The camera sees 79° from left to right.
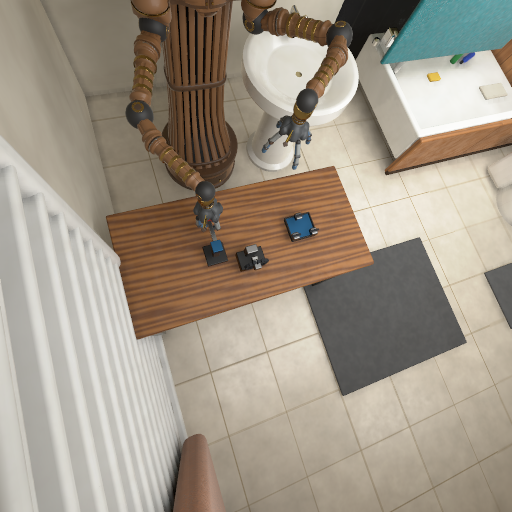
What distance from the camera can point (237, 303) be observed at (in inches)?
62.42

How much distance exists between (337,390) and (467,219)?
6.962 ft

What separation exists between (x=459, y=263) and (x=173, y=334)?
264.5cm

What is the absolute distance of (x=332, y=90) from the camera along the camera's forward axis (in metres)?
1.996

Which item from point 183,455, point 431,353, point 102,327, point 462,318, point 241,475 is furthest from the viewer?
point 462,318

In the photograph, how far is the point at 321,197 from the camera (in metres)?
1.833

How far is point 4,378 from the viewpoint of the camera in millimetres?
392

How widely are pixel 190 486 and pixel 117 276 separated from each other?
91.9cm

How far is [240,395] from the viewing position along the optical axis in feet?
7.442

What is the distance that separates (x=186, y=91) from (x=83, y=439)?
188.5cm

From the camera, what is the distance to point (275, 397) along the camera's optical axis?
90.87 inches

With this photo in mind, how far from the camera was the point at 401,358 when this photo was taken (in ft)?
8.306

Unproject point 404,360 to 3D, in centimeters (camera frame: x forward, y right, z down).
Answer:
(253.2, 121.7, 85.7)

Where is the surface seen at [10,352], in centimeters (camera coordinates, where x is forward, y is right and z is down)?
(45.9, -36.5, 14.3)

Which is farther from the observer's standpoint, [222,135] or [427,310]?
[427,310]

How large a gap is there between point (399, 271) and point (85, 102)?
119.88 inches

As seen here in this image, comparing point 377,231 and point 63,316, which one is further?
point 377,231

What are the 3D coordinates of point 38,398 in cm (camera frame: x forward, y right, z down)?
(53.9, -38.0, 24.9)

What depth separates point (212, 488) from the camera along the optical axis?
1.300 m

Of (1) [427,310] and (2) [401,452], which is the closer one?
(2) [401,452]

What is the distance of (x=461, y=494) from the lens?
2.370 metres

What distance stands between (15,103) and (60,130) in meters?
0.518

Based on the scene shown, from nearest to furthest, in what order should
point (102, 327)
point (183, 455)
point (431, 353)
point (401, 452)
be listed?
point (102, 327) < point (183, 455) < point (401, 452) < point (431, 353)
